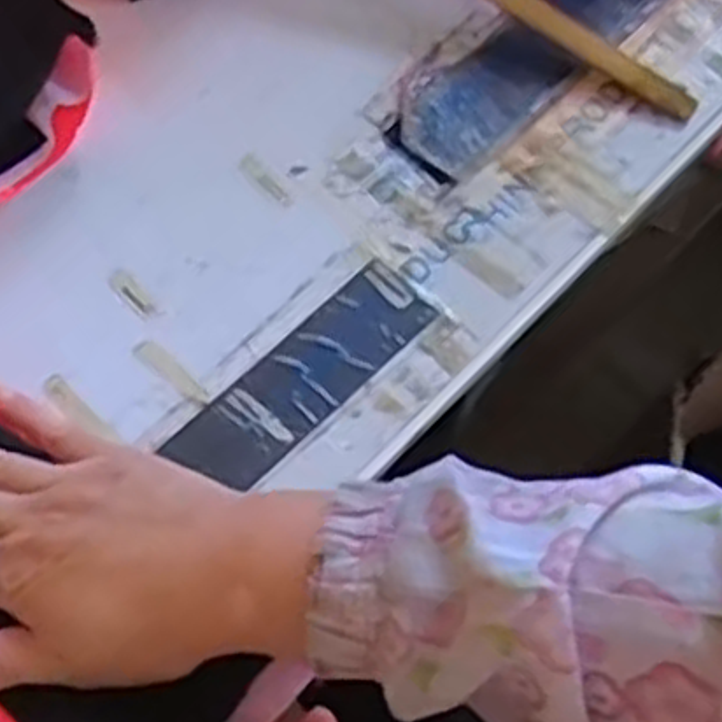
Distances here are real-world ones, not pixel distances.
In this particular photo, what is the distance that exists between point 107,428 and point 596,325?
89.4 cm

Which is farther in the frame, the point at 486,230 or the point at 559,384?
the point at 559,384

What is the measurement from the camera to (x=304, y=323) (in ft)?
1.679

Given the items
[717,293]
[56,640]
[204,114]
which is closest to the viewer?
[56,640]

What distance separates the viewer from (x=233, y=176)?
53.5cm

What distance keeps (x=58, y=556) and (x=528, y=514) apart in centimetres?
16.5

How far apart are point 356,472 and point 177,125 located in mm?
188

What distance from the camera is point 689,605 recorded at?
33.9 centimetres

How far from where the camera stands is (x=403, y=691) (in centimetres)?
36.3

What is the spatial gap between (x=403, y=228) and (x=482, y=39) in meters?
0.107

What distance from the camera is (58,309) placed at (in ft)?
1.670

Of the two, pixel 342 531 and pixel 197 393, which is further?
pixel 197 393

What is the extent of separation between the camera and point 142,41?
56.7 centimetres

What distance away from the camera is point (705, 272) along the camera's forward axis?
1262 mm

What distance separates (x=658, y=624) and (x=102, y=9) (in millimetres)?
396

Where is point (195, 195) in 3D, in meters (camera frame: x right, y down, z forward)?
(-0.076, -0.076, 0.532)

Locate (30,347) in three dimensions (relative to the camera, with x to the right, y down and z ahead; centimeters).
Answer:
(-14.6, -0.6, 50.3)

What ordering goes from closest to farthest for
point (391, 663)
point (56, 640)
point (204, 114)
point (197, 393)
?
point (391, 663), point (56, 640), point (197, 393), point (204, 114)

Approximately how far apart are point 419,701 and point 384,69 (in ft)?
1.047

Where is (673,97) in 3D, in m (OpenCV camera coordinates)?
(0.142, -0.121, 0.568)

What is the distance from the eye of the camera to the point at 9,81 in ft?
1.713

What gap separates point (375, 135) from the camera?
0.551m
